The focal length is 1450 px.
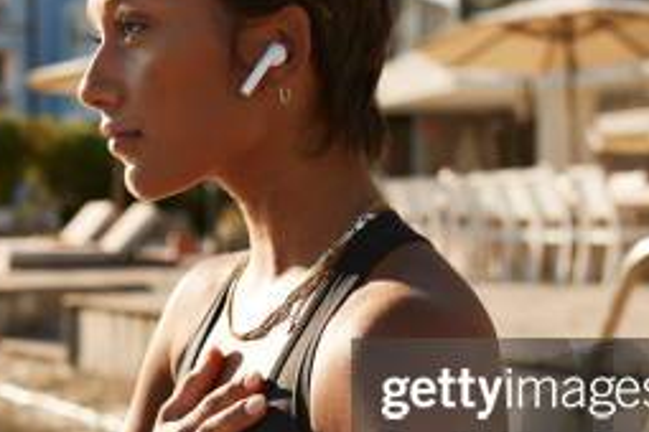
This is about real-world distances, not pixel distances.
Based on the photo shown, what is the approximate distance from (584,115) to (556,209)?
13023mm

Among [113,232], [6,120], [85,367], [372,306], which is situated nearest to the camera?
[372,306]

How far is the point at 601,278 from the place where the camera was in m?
12.2

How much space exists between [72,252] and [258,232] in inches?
566

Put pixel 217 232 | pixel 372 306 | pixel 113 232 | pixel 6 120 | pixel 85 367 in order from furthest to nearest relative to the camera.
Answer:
pixel 6 120, pixel 217 232, pixel 113 232, pixel 85 367, pixel 372 306

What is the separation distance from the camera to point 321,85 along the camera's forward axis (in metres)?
1.30

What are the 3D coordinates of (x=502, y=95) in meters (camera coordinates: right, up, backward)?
(3.12, 2.12, -25.93)

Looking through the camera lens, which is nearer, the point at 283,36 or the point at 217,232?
the point at 283,36

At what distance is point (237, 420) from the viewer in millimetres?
1181

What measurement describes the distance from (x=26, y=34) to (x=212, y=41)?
42143mm

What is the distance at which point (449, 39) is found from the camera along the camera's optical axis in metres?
13.9

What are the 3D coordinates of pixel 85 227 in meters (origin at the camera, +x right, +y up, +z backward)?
(-2.90, -0.14, -17.45)

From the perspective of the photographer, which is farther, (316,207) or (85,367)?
(85,367)

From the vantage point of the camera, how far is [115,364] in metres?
9.70

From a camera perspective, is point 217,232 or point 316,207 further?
point 217,232

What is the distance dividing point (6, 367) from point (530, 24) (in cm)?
597

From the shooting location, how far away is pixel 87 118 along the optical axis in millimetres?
34088

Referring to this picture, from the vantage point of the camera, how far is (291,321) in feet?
4.07

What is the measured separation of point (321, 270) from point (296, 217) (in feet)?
0.35

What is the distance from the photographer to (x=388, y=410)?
1050 millimetres

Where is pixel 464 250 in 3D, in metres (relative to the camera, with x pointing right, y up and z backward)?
(1.23, -0.30, -12.92)

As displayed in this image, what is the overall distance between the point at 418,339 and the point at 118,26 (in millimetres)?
421

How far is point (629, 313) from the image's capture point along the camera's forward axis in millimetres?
8967
